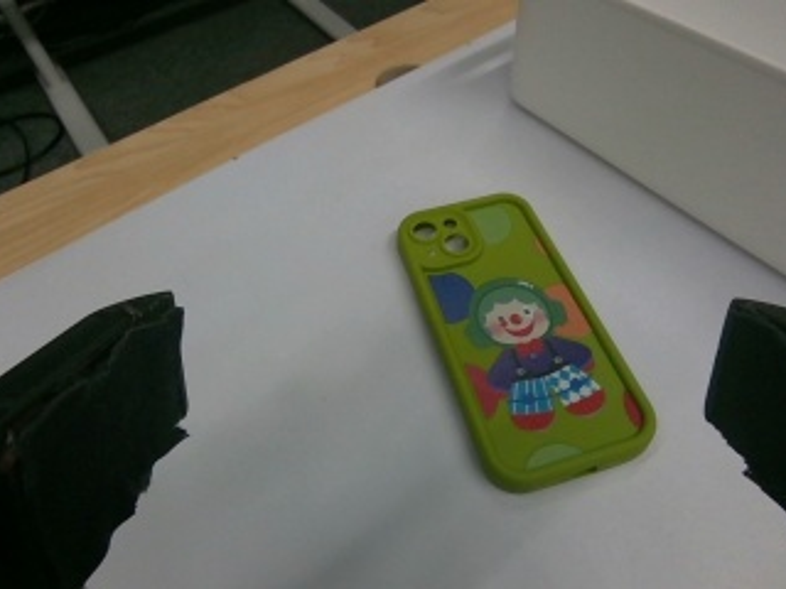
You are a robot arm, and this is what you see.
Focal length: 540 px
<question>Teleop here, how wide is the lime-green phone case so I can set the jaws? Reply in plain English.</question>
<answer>The width across the lime-green phone case works out to 2.9 inches.</answer>
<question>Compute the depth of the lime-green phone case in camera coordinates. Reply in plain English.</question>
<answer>The z-distance from the camera to the lime-green phone case is 8.9 inches.</answer>
